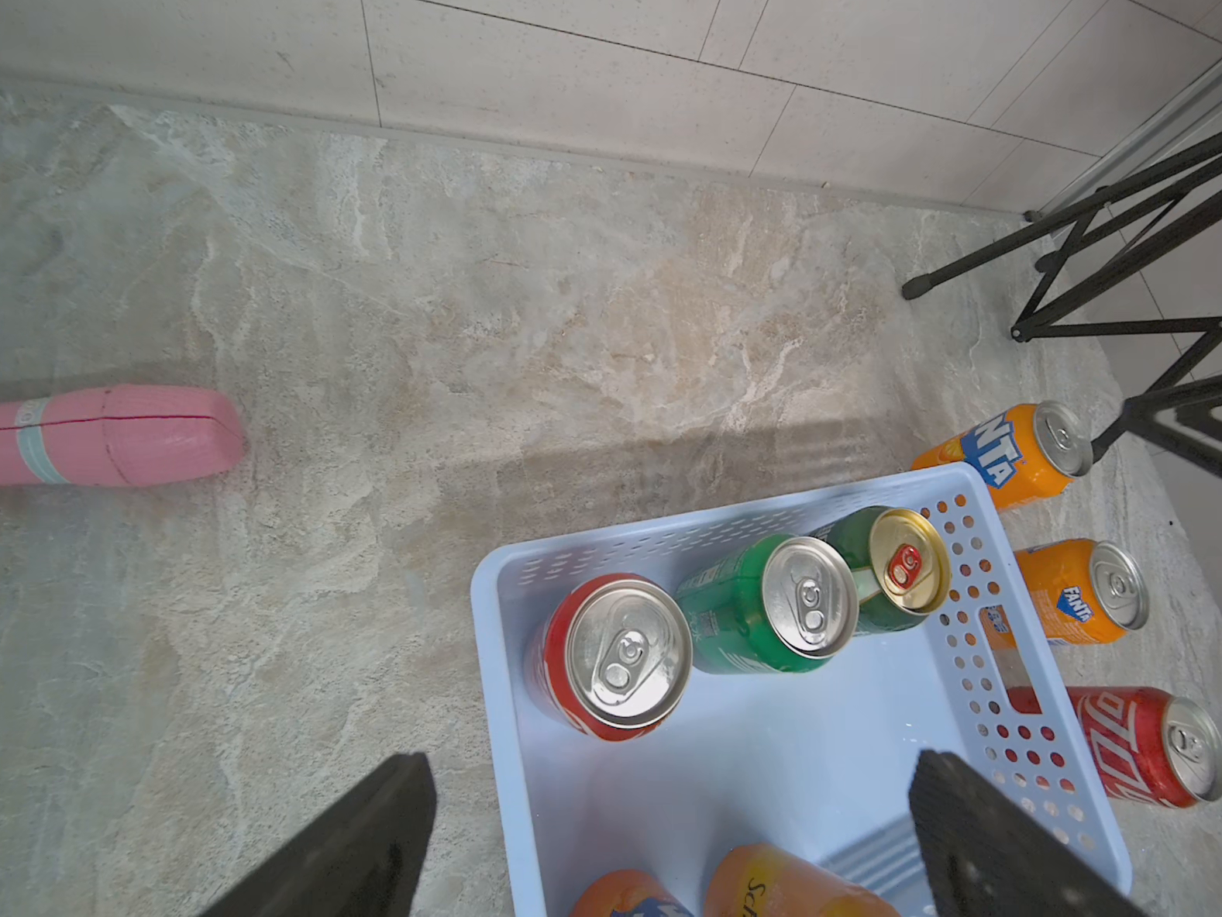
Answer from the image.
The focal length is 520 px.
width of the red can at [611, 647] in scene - 5.9 centimetres
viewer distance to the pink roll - 22.5 centimetres
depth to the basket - 32.5 centimetres
